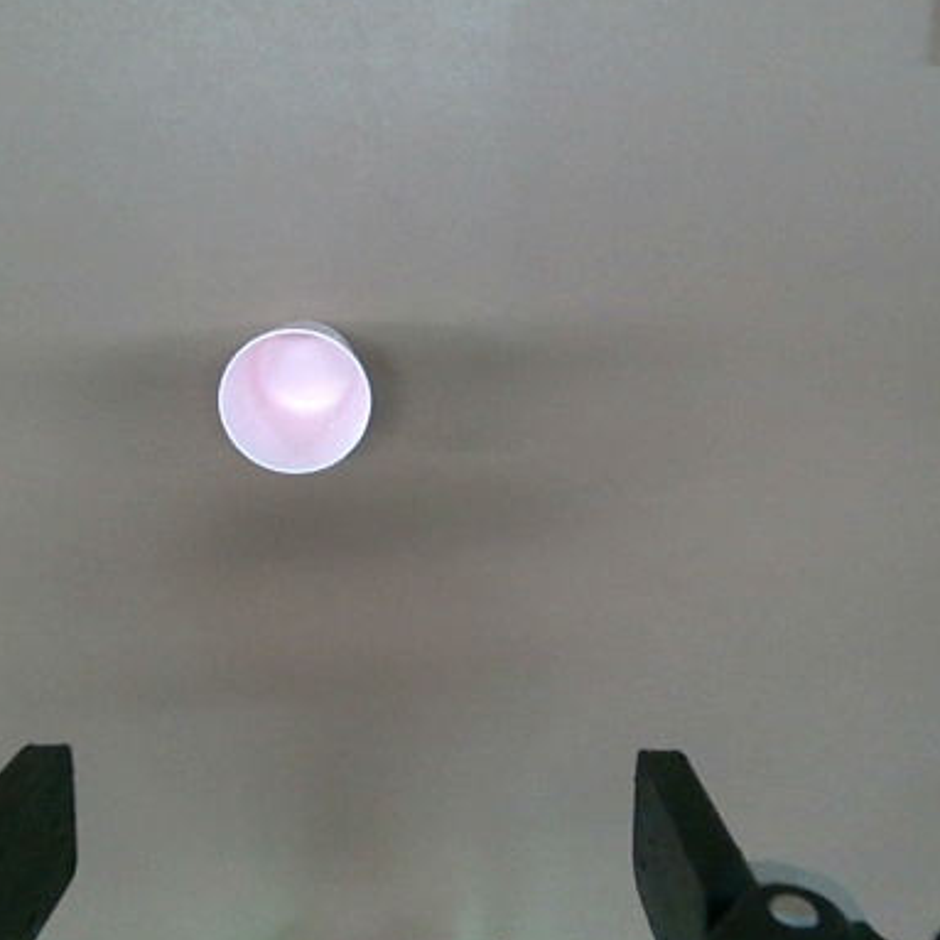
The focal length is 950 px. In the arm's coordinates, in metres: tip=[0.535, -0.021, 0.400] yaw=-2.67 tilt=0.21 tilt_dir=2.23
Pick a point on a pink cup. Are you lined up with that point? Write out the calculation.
Pink cup: at (295, 398)
Going straight down, the gripper lands at: (372, 316)
Error right in the picture ≈ -0.046 m
Error up in the picture ≈ -0.046 m
Picture right, in the arm's axes = (cos(yaw), sin(yaw)) = (cos(-2.67), sin(-2.67)) = (-0.891, -0.454)
Picture up, in the arm's axes = (-sin(yaw), cos(yaw)) = (0.454, -0.891)
Move = error right × picture right + error up × picture up = -0.046 × (-0.891, -0.454) + (-0.046) × (0.454, -0.891) = (0.020, 0.062) m
Goal = tip + move = (0.535, -0.021) + (0.020, 0.062) = (0.555, 0.041) m
Distance to move = √(0.020² + 0.062²) = 0.065 m
Lined up (within 0.02 m)? 0.065 ≥ 0.02, so no
